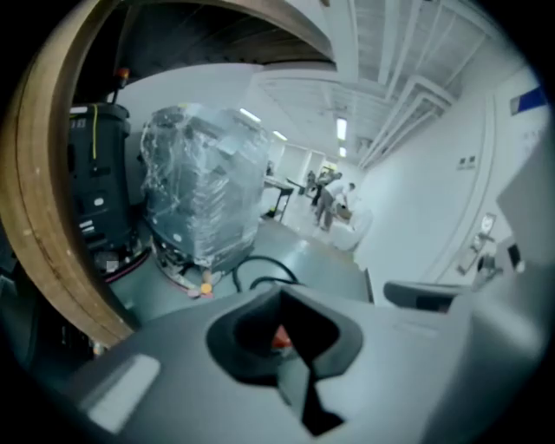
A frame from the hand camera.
1. Compute the depth of the spot at column 304, row 101 in camera coordinates. In m, please. Tell me briefly.
Maybe 2.26 metres.
2. Compute the depth of the spot at column 175, row 121 in camera coordinates. In m, please. Tell me briefly.
Maybe 0.34 metres.
3. Compute the depth of the spot at column 376, row 198 in camera coordinates. In m, please. Tell me briefly.
Maybe 2.45 metres.
4. Compute the depth of the spot at column 257, row 245 in camera coordinates. In m, please. Tell me briefly.
Maybe 1.39 metres.
5. Compute the depth of the spot at column 330, row 214 in camera coordinates. In m, please. Tell me briefly.
Maybe 3.22 metres.
6. Compute the depth of the spot at column 296, row 103 in camera coordinates. In m, please. Tell me briefly.
Maybe 2.48 metres.
7. Depth of the spot at column 388, row 196 from the viewer, in m? Tell me briefly.
I'd estimate 1.86 metres.
8. What is the Euclidean distance between the spot at column 257, row 245 and the spot at column 175, row 121, in m? Tell me briefly.
My estimate is 1.24 metres.
